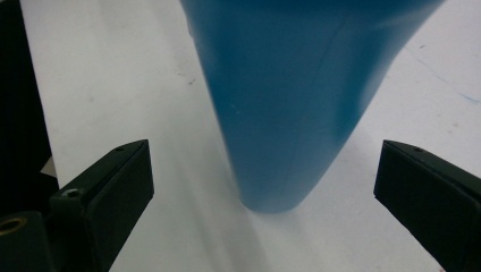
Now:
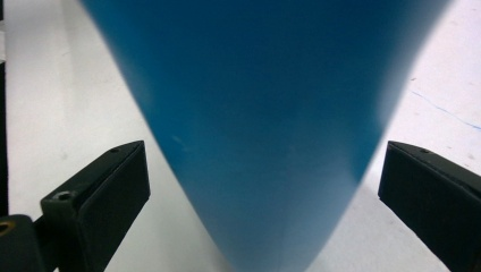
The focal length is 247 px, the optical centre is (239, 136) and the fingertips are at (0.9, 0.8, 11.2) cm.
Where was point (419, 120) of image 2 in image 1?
[417, 88]
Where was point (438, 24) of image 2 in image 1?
out of view
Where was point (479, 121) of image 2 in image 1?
[472, 93]
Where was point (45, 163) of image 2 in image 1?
[74, 105]
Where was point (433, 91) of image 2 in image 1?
[438, 60]
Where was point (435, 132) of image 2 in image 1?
[429, 100]
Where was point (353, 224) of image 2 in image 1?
[341, 174]
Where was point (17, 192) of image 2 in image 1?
[53, 128]
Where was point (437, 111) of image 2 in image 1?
[436, 80]
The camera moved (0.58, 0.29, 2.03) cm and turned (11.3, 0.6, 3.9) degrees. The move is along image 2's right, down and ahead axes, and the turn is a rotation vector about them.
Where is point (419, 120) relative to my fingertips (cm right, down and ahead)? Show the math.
In image 1: (417, 88)
Lens distortion: small, but the point shifts too little to triangulate reliably
Estimated depth ≈ 18.0 cm
Right of the camera = (x − centre x) × depth ÷ focal length = (419 − 239) × 18.0 ÷ 247 = 13.1 cm
Down from the camera = (y − centre y) × depth ÷ focal length = (120 − 136) × 18.0 ÷ 247 = -1.2 cm
Offset = (right, down, depth) − fingertips = (13.1, -1.2, 18.0) − (0.9, 0.8, 11.2) = (12.2, -2.0, 6.8) cm
Would the fingertips close on that exact spot? no
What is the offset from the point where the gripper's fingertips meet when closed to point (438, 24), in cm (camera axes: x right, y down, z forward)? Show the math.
In image 1: out of view, so can't triangulate
Estimated depth ≈ 24.5 cm
Right of the camera ≈ 20.0 cm
Down from the camera ≈ -11.3 cm
Offset = (right, down, depth) − fingertips = (20.0, -11.3, 24.5) − (0.9, 0.8, 11.2) = (19.1, -12.1, 13.3) cm
Would the fingertips close on that exact spot? no
